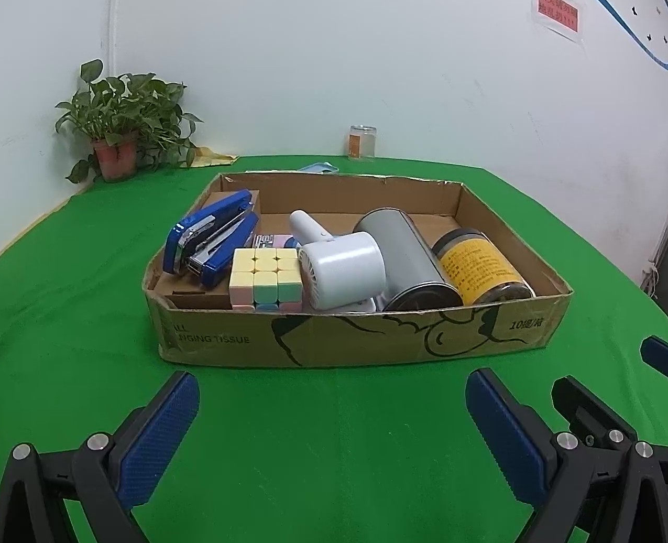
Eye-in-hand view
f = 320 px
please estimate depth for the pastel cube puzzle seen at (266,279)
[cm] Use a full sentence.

The distance between the lens and the pastel cube puzzle seen at (266,279) is 27.0 cm.

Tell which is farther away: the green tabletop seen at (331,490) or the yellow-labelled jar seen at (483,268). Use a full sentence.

Of the green tabletop seen at (331,490) and the yellow-labelled jar seen at (483,268), the one farther from the camera is the yellow-labelled jar.

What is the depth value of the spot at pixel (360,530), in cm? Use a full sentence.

The camera sees the spot at pixel (360,530) at a depth of 17.5 cm.

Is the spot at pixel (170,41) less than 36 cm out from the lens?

No.

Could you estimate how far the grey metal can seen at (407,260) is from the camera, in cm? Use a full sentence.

Seen from the camera, the grey metal can seen at (407,260) lies at a depth of 32.8 cm.

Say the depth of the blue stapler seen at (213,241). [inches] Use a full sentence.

The z-distance from the camera to the blue stapler seen at (213,241) is 12.9 in.

